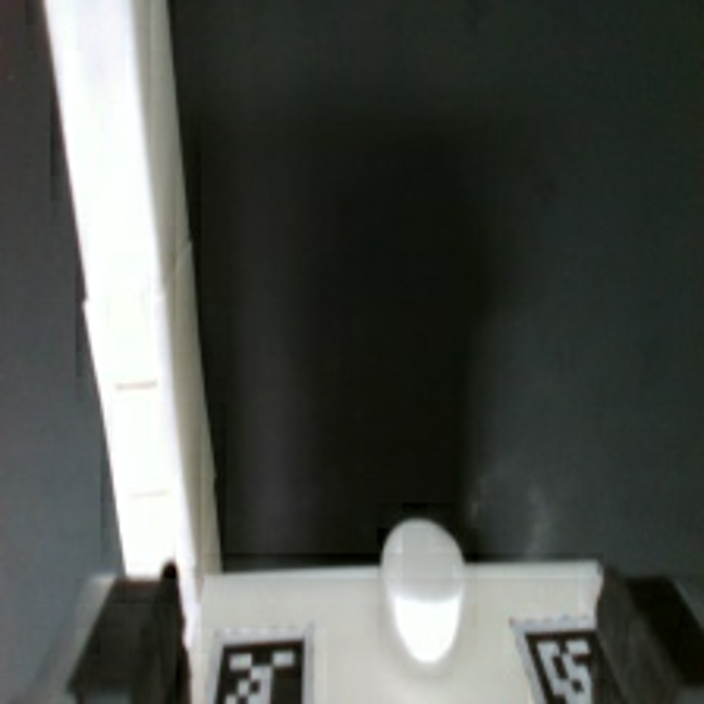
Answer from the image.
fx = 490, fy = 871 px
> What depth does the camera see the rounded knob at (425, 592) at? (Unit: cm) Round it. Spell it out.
Eleven centimetres.
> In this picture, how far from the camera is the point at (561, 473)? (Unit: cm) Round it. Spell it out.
Nineteen centimetres.
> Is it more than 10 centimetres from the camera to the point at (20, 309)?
Yes.
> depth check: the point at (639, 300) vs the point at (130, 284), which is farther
The point at (639, 300).
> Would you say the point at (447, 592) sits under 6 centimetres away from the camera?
No.
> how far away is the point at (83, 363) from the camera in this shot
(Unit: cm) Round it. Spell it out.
Seventeen centimetres.
